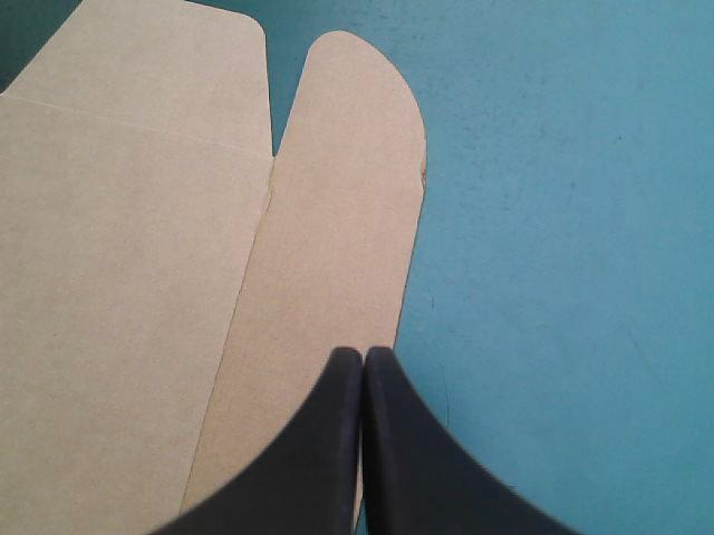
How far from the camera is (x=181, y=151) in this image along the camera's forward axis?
1.194 feet

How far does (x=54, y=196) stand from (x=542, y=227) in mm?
310

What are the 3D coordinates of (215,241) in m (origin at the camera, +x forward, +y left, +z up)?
(0.347, 0.088, 0.000)

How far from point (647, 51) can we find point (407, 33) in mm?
156

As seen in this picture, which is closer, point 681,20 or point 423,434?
point 423,434

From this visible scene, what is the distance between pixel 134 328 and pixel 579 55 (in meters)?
0.33

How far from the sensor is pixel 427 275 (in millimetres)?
335

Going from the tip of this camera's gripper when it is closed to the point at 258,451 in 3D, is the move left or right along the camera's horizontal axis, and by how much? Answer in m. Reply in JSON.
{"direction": "left", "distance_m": 0.057}

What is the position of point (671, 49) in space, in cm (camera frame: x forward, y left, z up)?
(36.2, -20.5, 12.5)

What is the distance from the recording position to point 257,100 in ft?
1.22

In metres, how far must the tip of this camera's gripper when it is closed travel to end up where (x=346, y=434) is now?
0.04

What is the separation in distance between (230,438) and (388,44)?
271 millimetres

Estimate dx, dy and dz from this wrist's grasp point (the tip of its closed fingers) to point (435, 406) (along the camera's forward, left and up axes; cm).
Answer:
(19.4, -4.4, -6.2)

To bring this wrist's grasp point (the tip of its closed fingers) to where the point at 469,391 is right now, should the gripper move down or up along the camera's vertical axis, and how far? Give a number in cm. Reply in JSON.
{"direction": "down", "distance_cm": 5.4}

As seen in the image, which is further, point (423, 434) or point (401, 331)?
point (401, 331)

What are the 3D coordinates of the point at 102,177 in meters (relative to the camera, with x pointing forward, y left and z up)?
(0.361, 0.165, 0.042)

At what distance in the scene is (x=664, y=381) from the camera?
1.024ft

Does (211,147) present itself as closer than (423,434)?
No

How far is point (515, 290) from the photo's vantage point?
330 mm

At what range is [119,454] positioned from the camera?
31.4 cm

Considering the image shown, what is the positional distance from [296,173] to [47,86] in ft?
0.61

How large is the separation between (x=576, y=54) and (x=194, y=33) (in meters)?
0.26

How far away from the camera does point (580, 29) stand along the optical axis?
369mm

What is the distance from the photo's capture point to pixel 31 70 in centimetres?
38.6

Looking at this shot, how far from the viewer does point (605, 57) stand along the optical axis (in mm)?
363
